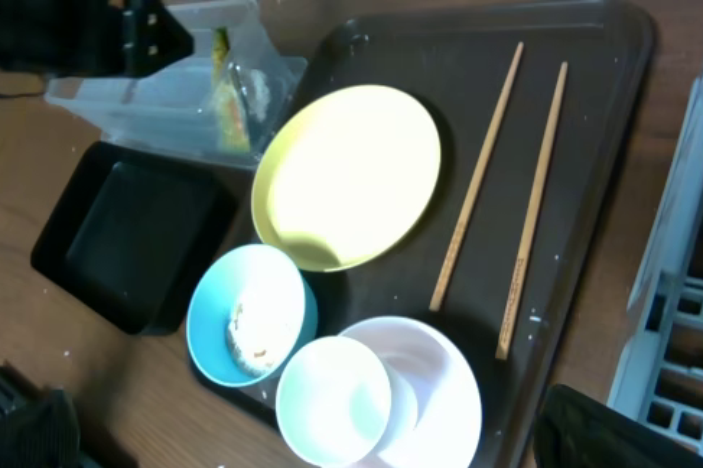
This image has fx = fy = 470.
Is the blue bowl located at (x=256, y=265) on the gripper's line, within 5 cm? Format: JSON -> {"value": false}
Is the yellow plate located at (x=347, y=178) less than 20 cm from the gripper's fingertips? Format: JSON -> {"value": false}
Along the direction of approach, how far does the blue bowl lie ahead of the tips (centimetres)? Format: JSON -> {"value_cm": 30.6}
